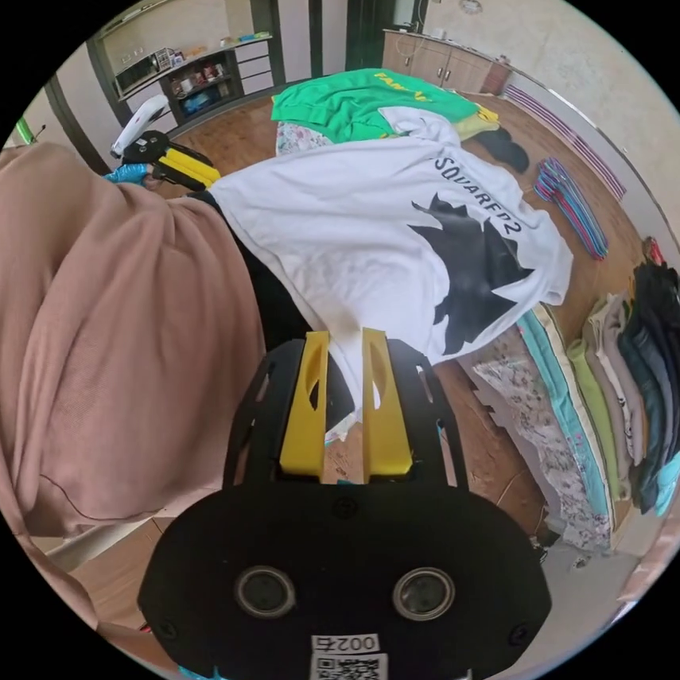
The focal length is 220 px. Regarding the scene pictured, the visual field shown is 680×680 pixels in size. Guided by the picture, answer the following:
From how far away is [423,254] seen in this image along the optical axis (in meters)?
0.280

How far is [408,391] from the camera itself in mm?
81

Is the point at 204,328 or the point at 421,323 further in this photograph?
the point at 421,323

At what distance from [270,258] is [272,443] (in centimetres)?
25.4

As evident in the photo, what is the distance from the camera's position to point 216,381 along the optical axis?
0.176 m

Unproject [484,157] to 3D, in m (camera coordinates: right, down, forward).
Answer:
(0.531, -0.671, 0.534)

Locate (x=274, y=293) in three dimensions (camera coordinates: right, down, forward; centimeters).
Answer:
(-8.4, -6.0, 27.3)

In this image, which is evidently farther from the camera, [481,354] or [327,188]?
[481,354]

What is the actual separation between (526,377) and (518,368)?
3.8 centimetres

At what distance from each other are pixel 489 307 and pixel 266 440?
0.435 m

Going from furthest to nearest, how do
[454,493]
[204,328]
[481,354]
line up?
[481,354] > [204,328] > [454,493]

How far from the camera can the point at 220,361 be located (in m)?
0.183

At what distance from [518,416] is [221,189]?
1.057m

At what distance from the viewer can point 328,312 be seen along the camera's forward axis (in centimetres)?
24.2

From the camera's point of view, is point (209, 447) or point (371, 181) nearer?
point (209, 447)

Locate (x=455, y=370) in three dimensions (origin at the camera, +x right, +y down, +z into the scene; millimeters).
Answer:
(576, 153, 1013)

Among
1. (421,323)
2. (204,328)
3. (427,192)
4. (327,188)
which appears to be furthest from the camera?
(427,192)

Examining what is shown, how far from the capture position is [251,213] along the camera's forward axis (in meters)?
0.297

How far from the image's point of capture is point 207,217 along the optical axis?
24.0 centimetres

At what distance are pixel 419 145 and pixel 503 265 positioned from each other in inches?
15.66

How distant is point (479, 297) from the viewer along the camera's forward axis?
1.154 ft

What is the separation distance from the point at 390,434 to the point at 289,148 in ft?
4.186

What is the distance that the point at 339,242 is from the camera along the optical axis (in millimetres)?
286
